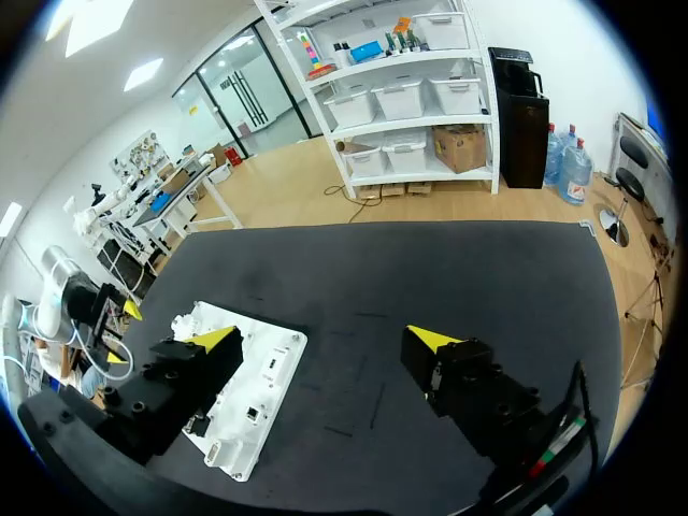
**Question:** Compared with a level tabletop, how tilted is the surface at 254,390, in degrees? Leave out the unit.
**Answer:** 1

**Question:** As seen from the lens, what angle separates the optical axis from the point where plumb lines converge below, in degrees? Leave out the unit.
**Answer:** 45

